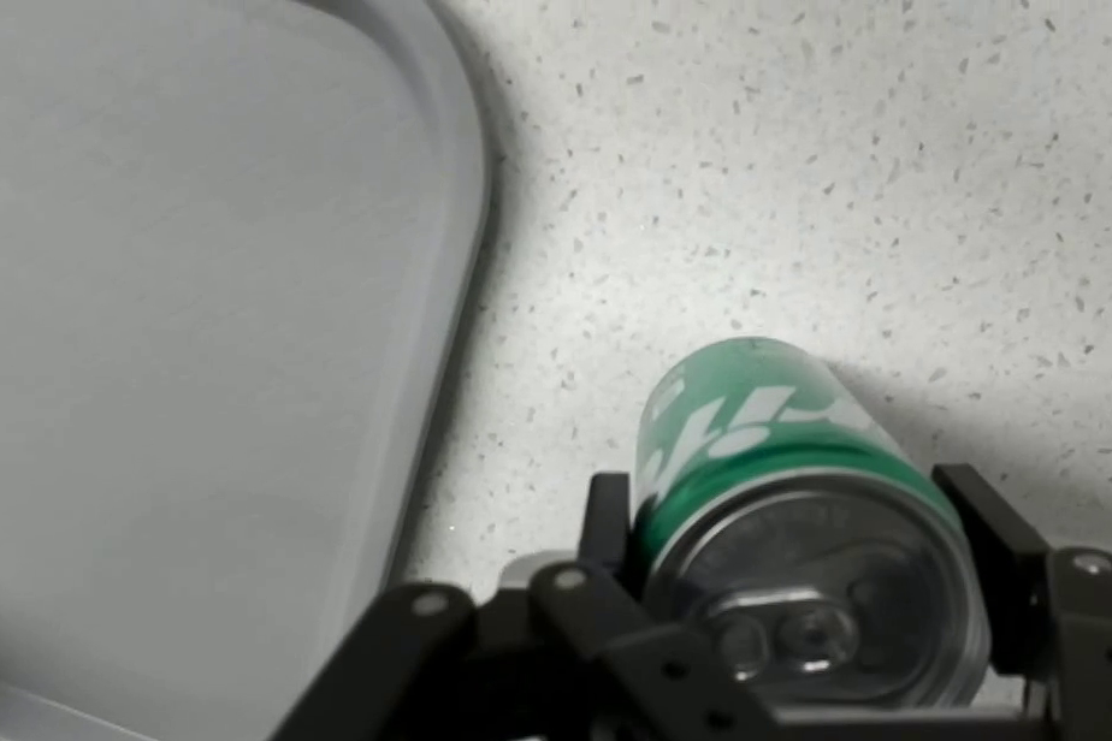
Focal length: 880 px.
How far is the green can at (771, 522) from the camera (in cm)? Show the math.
Real span ~ 5.1 cm
Endpoints: (636, 522), (958, 522)
Span in pixels = 958 - 636 = 322 px
Distance = focal length * real span / span in pixels = 880 * 5.1 / 322 = 13.9 cm
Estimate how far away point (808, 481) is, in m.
0.13
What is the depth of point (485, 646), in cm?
11.5
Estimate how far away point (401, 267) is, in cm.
25.1
